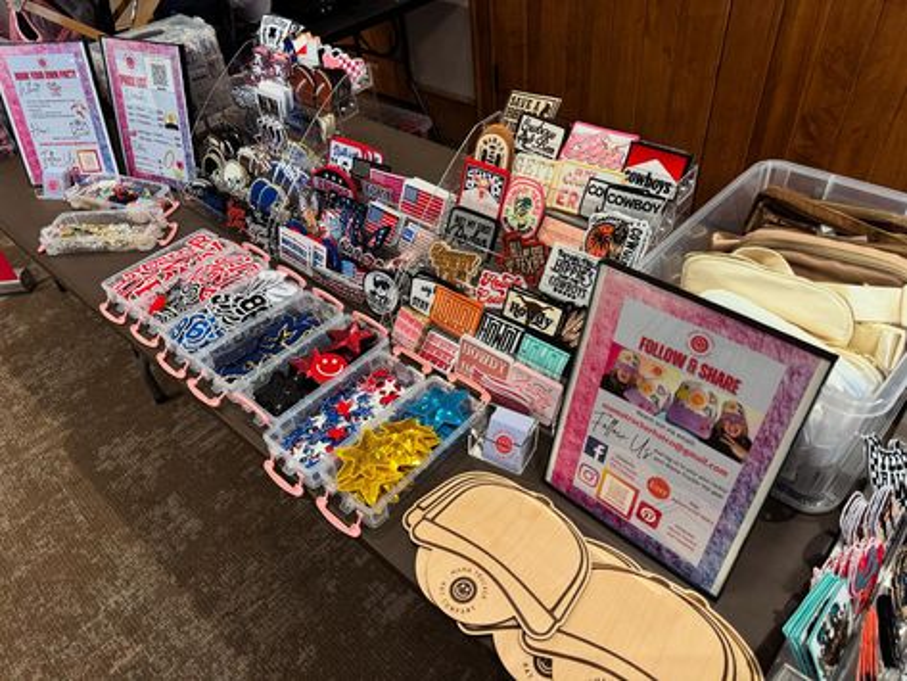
How far is the clear plastic storage bin at (411, 476) from the wooden hat cutout at (593, 555)?
(A) 380 millimetres (B) 756 millimetres (C) 191 millimetres
Answer: (C)
what is distance of pixel (371, 187) to the camera
(A) 1153 millimetres (B) 2325 millimetres
Answer: (A)
how far is pixel (725, 426) from pixel (365, 503) in real life
(A) 226 millimetres (B) 151 millimetres (C) 339 millimetres
Answer: (C)
Is pixel (725, 426) or the clear plastic storage bin at (411, 476) the nearer one?
(A) pixel (725, 426) (B) the clear plastic storage bin at (411, 476)
Answer: (A)
Estimate the distance between the camera and the wooden hat cutout at (593, 555).
(A) 809 millimetres (B) 550 millimetres
Answer: (A)
In this image, is pixel (346, 234) over 2000 millimetres away from the camera?
(A) Yes (B) No
Answer: (B)
How much distance lies between pixel (371, 187) and pixel (346, 234), point to point?
(A) 126 millimetres (B) 83 millimetres
Answer: (B)
At what distance from the camera does pixel (365, 503) appear?
(A) 121 millimetres (B) 232 millimetres (C) 446 millimetres (D) 855 millimetres
Answer: (D)
